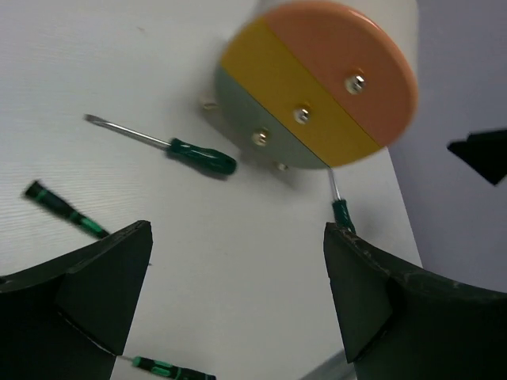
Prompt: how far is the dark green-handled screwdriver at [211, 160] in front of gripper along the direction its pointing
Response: 0.216 m

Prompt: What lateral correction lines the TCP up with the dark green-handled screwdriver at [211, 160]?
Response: left 0.044 m

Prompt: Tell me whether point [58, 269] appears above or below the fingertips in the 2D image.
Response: below

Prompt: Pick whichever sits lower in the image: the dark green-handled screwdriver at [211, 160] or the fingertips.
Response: the fingertips

